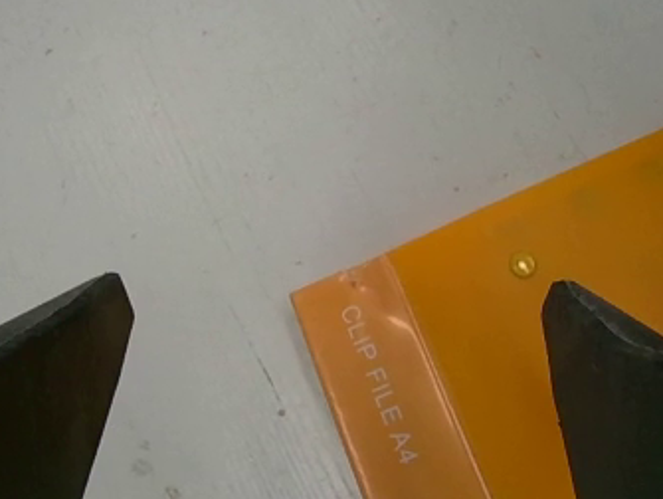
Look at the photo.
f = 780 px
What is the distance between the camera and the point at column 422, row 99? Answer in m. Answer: ~0.281 m
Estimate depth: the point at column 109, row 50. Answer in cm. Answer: ~32.3 cm
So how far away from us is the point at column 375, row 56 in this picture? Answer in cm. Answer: ~28.9 cm
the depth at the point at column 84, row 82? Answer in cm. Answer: ~32.3 cm
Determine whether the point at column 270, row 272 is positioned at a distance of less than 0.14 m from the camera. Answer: No
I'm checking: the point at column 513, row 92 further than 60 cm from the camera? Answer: No
